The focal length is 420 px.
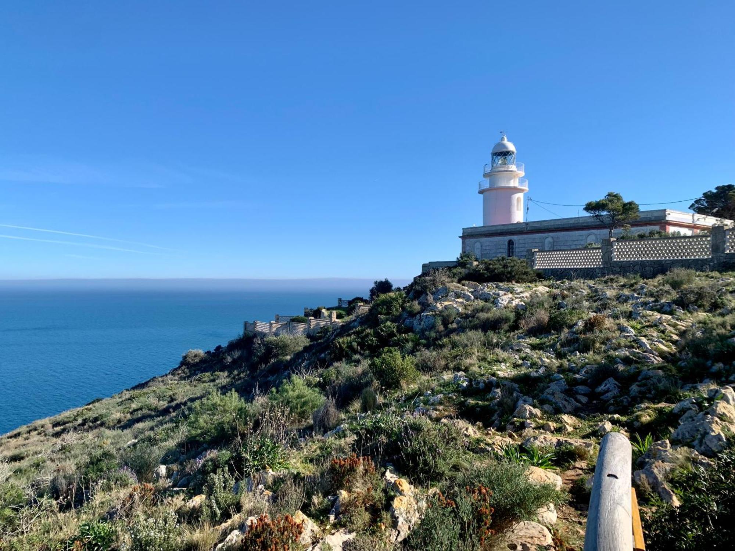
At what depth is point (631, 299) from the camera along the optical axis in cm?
1276

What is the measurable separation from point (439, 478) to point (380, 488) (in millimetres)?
752

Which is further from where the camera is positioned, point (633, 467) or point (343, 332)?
point (343, 332)

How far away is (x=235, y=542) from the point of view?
375cm

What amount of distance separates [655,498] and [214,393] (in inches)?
358

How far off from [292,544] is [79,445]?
13127mm

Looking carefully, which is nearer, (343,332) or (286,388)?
(286,388)

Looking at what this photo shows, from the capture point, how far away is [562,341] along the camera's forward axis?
10.3 meters

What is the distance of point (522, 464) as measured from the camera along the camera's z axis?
484 centimetres

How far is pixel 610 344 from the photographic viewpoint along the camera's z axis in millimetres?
9375

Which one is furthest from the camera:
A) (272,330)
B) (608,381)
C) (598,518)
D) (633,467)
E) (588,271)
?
(272,330)

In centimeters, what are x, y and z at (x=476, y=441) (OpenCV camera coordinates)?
(149, 226, 573)

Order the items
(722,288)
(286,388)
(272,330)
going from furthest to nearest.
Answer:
(272,330), (722,288), (286,388)

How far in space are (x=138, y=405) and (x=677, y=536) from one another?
2211 cm

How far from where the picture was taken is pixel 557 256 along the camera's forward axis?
19.4 m

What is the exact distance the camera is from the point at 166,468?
24.0ft

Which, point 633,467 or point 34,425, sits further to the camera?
point 34,425

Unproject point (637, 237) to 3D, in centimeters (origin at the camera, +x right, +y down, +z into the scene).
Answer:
(1444, -204, 2253)

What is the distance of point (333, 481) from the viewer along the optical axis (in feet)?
15.5

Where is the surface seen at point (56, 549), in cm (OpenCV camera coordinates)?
(-307, 271, 416)

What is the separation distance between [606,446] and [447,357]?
773cm

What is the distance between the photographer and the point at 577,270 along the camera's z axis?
721 inches

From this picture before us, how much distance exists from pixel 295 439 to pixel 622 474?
5749 mm
